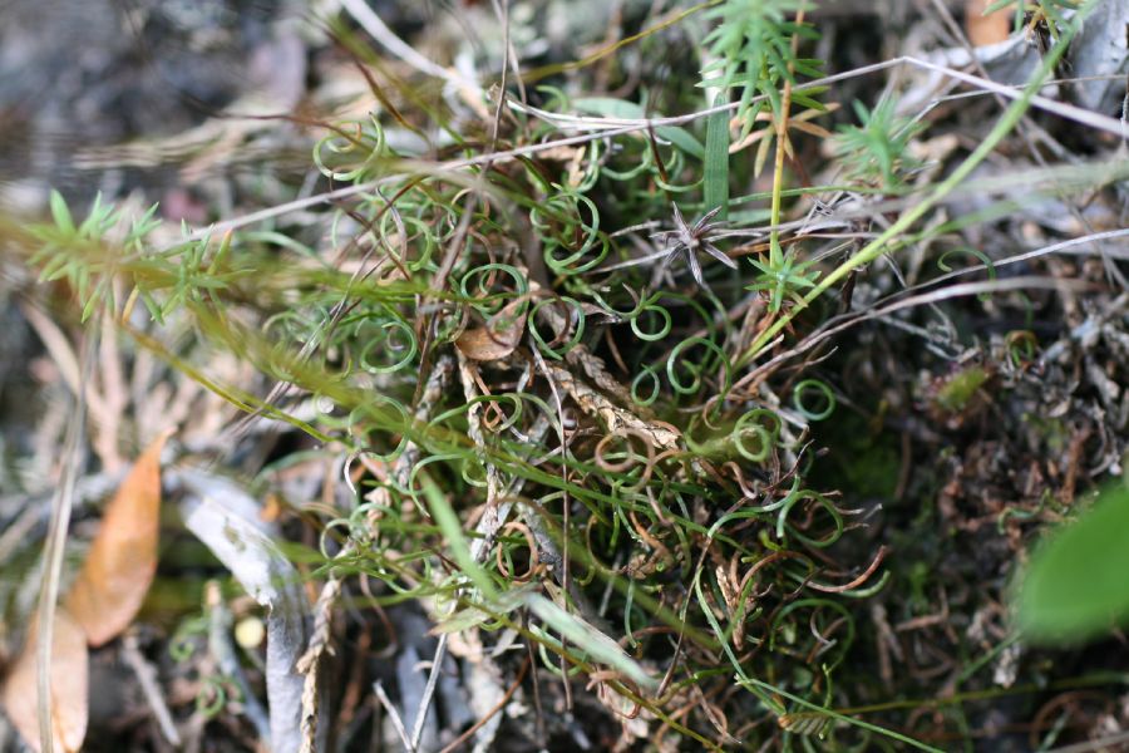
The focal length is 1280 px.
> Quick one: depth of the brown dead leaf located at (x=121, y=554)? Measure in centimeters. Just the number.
13.8
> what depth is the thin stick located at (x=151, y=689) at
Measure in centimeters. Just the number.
13.8
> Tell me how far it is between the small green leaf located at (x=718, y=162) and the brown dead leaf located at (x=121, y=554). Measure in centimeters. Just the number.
7.6
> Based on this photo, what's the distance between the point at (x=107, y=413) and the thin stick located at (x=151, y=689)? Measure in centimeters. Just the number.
3.4
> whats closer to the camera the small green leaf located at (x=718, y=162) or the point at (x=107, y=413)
small green leaf located at (x=718, y=162)
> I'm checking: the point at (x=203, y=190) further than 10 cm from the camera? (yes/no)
Yes
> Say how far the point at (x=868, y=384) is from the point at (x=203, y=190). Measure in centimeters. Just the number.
8.6
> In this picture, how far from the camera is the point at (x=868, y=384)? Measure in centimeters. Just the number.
13.2
